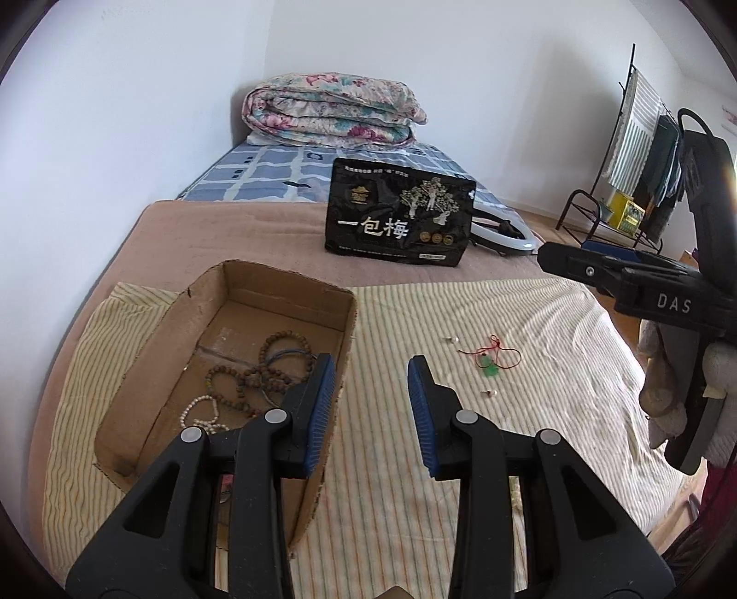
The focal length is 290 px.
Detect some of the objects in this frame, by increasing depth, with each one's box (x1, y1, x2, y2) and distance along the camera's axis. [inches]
- white pearl bracelet: [179, 394, 229, 435], 8.1 in
- brown cardboard box: [94, 260, 356, 547], 11.9 in
- black snack bag: [325, 158, 476, 266], 16.8 in
- folded floral quilt: [242, 73, 427, 148], 37.1 in
- black clothes rack: [556, 44, 663, 254], 60.4 in

